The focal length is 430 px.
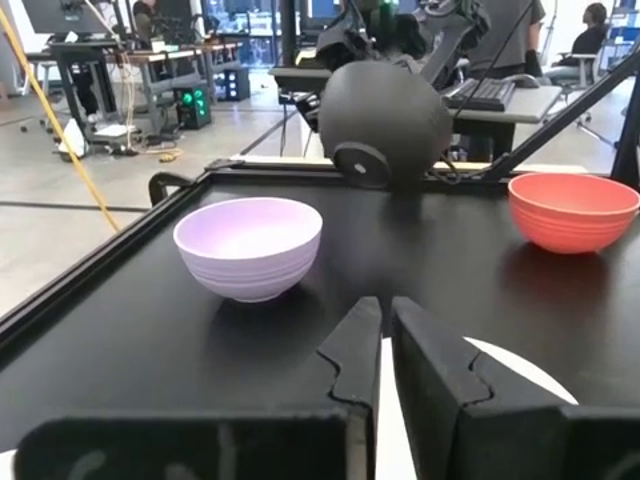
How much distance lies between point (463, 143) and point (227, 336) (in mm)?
833

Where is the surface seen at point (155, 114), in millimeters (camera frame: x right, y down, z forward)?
(-1569, -1205, 4234)

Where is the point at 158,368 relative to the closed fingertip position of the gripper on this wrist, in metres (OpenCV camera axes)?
(-0.157, 0.091, 0.272)

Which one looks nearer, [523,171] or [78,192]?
[523,171]

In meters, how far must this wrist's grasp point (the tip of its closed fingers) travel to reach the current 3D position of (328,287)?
0.38

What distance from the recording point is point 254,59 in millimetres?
5383

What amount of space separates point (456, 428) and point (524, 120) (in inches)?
42.19

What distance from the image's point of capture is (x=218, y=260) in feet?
1.31

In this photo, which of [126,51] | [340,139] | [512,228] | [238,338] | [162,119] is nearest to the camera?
[238,338]

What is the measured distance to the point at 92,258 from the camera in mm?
534

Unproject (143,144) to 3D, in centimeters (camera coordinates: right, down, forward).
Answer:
(-168.5, -91.2, 424.2)

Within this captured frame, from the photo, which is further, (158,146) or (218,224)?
(158,146)

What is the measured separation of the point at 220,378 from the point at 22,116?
6.08m

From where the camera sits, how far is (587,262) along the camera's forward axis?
0.51 metres

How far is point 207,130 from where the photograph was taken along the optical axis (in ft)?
15.71

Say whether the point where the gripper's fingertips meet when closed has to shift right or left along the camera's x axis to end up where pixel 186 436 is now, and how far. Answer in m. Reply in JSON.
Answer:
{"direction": "left", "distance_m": 0.028}

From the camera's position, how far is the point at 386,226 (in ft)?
2.02

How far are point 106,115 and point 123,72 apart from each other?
18.93 inches

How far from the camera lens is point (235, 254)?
514 mm

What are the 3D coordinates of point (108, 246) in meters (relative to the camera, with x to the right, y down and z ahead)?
(-0.264, 0.008, 0.557)

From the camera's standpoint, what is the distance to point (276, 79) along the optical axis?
1.30 meters

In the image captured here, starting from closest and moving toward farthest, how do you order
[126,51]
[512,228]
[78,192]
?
[512,228], [78,192], [126,51]

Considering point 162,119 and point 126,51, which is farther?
point 162,119

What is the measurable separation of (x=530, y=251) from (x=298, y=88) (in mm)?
942

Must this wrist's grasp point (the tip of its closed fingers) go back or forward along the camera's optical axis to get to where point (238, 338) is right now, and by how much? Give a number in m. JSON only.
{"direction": "forward", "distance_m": 0.303}

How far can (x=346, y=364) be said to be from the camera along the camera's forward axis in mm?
69

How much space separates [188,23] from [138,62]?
31.91 inches
